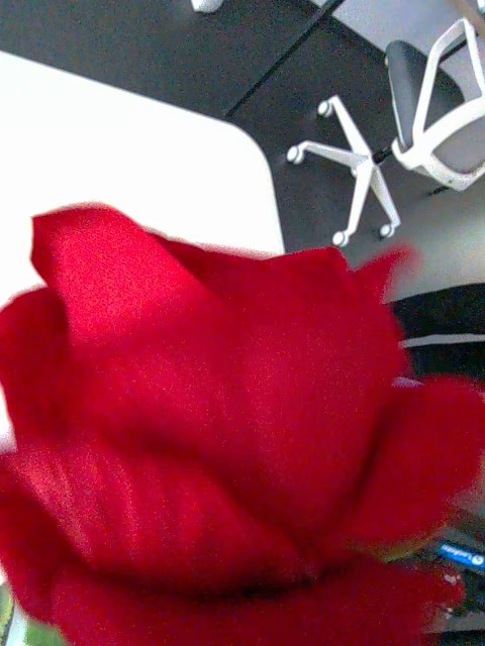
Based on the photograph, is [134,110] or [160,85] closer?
[134,110]

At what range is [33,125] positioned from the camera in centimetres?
29.9

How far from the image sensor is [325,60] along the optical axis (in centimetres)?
204.9

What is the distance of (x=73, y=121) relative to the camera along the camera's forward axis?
317mm

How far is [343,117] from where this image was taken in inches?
74.47

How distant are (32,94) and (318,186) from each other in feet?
5.327

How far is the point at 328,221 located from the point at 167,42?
939 mm

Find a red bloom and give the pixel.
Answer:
[222, 434]

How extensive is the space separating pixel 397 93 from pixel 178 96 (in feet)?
2.558

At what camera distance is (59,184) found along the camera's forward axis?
0.293 meters

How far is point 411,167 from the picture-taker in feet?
4.529

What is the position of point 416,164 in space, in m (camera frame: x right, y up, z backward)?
(0.617, 0.554, -1.358)

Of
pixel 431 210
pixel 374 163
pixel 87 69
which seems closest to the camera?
pixel 87 69

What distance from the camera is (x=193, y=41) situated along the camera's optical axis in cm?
152.8

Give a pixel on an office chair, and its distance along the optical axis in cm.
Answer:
[424,122], 132.8 cm

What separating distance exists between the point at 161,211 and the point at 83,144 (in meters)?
0.079

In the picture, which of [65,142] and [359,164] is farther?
[359,164]

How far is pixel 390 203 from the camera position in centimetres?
192.7

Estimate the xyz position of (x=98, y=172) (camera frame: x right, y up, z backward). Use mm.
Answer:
(-112, 123, -317)
